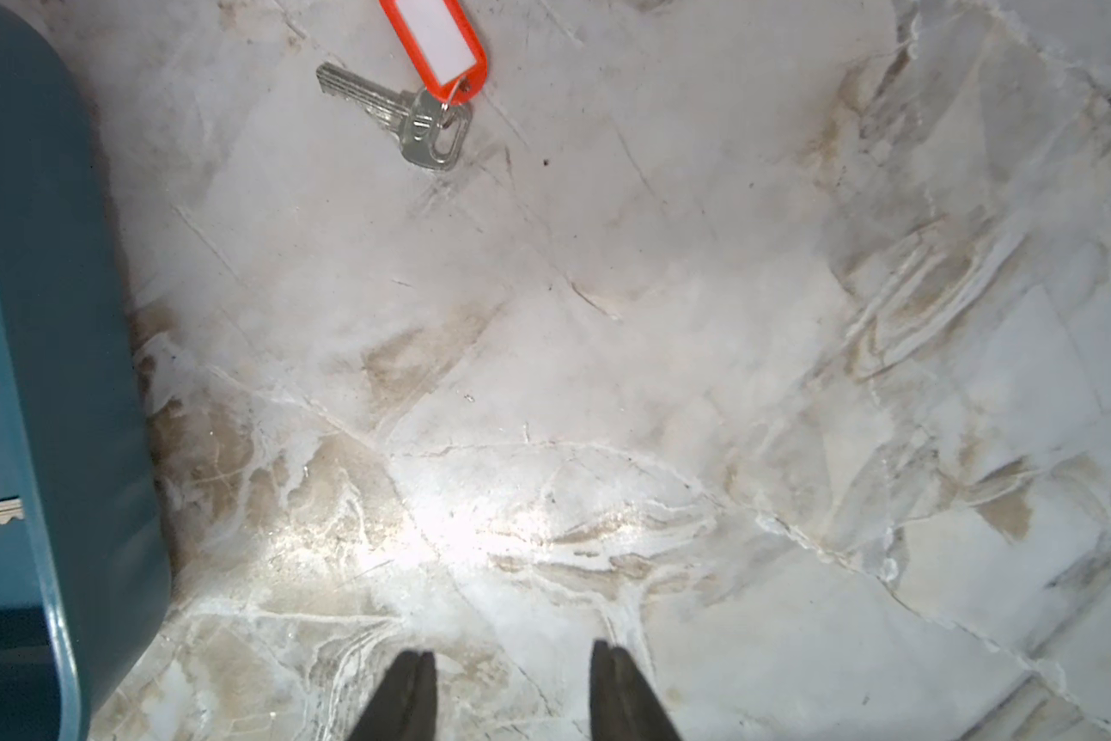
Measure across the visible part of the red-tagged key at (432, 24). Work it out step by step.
True span: about 2.2 cm
Edges: (402, 41), (461, 9)
Span in the image = sqrt((461 - 402)^2 + (41 - 9)^2) = 67 px
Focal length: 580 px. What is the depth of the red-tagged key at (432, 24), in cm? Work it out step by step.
Distance from the camera = focal length * true span / span in the image = 580 * 2.2 / 67 = 19.0 cm
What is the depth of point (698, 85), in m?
0.193
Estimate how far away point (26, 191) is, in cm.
15.6
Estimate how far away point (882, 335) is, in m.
0.205
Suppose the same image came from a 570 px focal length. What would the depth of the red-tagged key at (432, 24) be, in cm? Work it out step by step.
Distance from the camera = focal length * true span / span in the image = 570 * 2.2 / 67 = 18.7 cm
